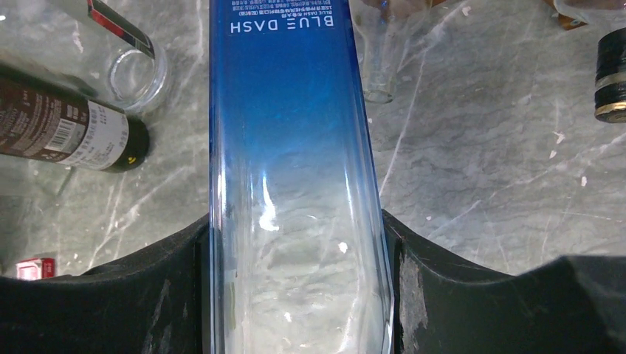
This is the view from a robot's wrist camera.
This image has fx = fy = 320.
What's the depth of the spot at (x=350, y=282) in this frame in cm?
10.2 centimeters
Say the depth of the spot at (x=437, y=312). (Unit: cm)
6.8 centimeters
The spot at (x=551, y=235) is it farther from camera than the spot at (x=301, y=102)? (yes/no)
yes
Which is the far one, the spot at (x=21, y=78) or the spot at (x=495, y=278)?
the spot at (x=21, y=78)
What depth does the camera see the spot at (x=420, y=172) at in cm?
29.8 centimeters
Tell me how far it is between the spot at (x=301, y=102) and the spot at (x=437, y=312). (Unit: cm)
8.3 centimeters
